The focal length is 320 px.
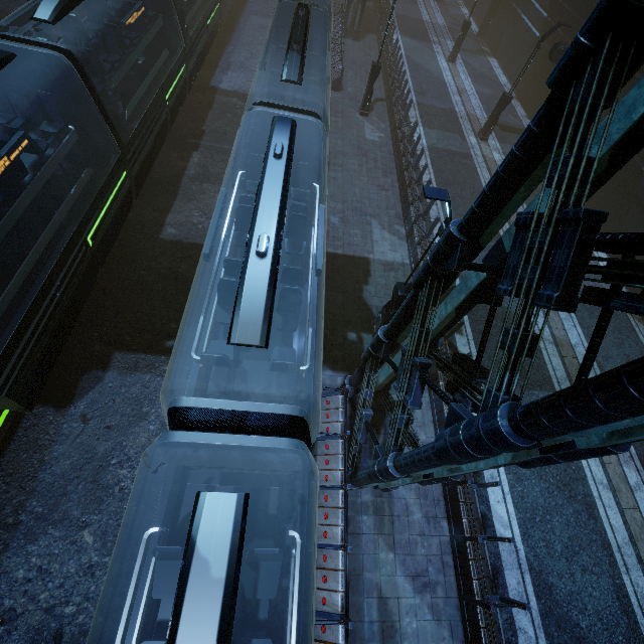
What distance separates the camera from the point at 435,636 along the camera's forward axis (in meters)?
7.40

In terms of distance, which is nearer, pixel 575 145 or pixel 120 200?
pixel 575 145

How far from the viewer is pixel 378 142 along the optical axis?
57.8ft

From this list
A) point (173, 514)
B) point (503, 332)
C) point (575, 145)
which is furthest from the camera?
point (173, 514)

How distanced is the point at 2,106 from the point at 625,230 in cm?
2397

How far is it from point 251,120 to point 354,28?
22269 millimetres

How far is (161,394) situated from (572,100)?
11030mm

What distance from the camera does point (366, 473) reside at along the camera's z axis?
6602mm

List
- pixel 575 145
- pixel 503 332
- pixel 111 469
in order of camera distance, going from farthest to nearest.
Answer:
1. pixel 111 469
2. pixel 503 332
3. pixel 575 145

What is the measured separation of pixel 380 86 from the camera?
69.4ft

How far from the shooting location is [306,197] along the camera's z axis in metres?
8.76

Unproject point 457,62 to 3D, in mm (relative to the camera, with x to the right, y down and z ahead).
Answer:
(10771, -20620, 25625)

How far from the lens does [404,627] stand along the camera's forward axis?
7.39 metres

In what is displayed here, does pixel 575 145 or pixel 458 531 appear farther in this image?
pixel 458 531

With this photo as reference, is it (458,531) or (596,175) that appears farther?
(458,531)

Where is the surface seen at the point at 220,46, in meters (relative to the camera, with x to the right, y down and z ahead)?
(-7.00, -19.04, 22.28)

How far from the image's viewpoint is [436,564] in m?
8.12

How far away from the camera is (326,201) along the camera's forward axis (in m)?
14.4

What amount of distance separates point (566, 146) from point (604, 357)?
13.7m

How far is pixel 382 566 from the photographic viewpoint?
311 inches

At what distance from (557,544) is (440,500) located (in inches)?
135

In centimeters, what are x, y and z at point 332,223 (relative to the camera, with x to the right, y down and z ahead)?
(45, -418, 1373)

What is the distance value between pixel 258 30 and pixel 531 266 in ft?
103
